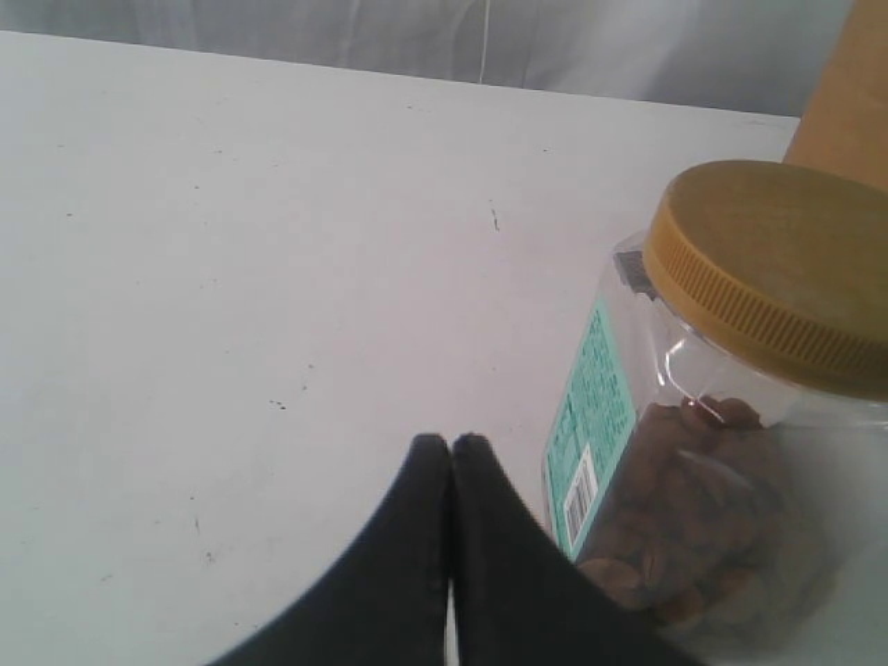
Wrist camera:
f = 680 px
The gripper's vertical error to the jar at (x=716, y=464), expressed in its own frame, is 1.4 inches down.
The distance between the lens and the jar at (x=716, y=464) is 7.4 inches.
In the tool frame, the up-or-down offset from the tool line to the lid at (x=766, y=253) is 0.8 inches up.
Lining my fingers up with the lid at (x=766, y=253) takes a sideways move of 3.3 inches to the right.
